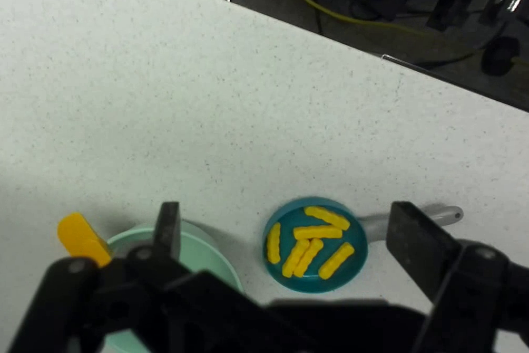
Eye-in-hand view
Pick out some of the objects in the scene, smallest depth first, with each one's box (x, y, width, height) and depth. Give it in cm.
yellow-handled utensil: [57, 212, 56, 56]; 36.2 cm
teal toy frying pan: [262, 197, 201, 96]; 42.2 cm
yellow toy french fry: [305, 206, 45, 25]; 42.5 cm
yellow toy french fry: [293, 226, 50, 14]; 43.3 cm
yellow toy french fry: [293, 238, 31, 40]; 43.8 cm
yellow toy french fry: [267, 223, 14, 41]; 44.0 cm
yellow toy french fry: [282, 240, 28, 38]; 44.0 cm
mint green bowl: [106, 221, 137, 132]; 44.8 cm
yellow toy french fry: [318, 242, 37, 38]; 44.9 cm

